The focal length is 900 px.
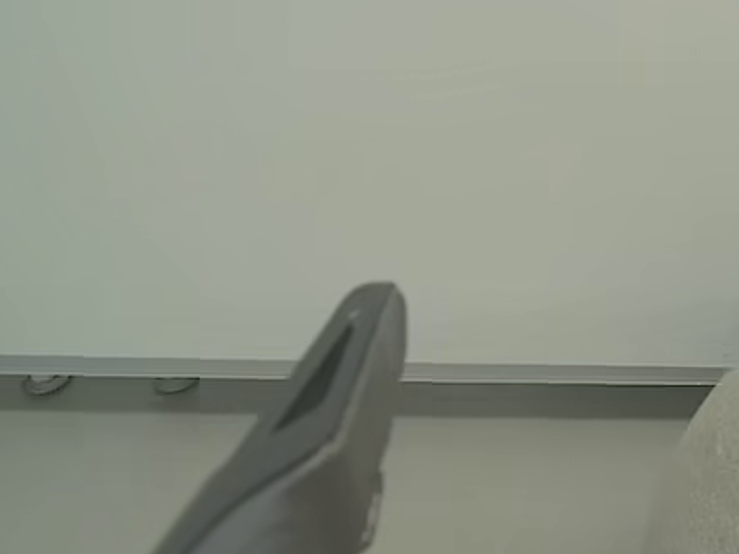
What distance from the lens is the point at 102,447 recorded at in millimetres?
785

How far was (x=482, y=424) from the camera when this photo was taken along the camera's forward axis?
756 millimetres

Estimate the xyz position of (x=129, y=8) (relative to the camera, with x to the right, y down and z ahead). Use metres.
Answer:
(-0.144, -0.165, 0.577)

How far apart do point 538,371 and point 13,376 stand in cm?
47.3

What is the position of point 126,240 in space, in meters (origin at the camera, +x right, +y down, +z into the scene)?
(-0.170, -0.026, 0.683)

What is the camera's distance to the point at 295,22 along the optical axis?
56.5cm

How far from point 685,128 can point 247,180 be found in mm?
301

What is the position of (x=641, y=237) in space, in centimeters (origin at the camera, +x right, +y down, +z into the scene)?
(19.5, -2.8, 61.7)

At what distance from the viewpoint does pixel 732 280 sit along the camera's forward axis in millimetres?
626

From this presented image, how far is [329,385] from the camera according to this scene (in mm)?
97

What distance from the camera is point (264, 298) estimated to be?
699mm

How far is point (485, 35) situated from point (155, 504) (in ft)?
1.434

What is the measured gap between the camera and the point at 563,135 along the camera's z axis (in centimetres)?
58.0

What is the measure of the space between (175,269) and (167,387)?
17.4cm

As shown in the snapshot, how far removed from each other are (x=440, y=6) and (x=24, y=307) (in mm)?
402

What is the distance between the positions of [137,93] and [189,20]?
0.066 metres

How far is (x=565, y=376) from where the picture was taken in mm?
701

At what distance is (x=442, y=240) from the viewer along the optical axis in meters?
0.645
